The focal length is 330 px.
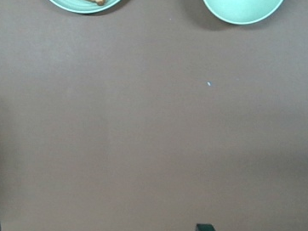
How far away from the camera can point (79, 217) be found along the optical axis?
0.644 metres

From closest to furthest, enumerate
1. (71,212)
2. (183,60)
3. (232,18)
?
(232,18) → (183,60) → (71,212)

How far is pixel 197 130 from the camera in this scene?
0.615 meters

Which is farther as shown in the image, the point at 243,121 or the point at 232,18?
the point at 243,121

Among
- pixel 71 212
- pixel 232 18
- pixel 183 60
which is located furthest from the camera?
pixel 71 212

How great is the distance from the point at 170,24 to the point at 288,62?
0.705 feet

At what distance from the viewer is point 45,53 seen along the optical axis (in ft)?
1.967

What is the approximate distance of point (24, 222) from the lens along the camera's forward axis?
648 mm

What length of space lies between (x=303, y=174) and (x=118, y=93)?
36.7 cm

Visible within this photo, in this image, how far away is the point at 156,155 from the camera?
623mm

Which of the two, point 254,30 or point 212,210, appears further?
point 212,210

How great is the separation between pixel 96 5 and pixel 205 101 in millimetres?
259

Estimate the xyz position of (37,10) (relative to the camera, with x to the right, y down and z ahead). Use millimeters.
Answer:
(-215, -194, 589)

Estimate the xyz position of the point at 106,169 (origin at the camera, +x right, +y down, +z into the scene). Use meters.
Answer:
(-0.092, 0.104, 0.629)

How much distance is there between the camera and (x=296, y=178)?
2.048 ft

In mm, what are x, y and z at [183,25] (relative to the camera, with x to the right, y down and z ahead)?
(50, -158, 590)

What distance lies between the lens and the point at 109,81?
606 mm

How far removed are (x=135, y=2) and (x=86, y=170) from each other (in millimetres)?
328

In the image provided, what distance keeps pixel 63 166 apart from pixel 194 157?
0.252 m

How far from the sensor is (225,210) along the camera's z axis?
2.084ft

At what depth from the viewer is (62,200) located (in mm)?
639

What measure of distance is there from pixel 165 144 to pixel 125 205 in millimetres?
145

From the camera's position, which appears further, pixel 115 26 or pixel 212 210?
pixel 212 210
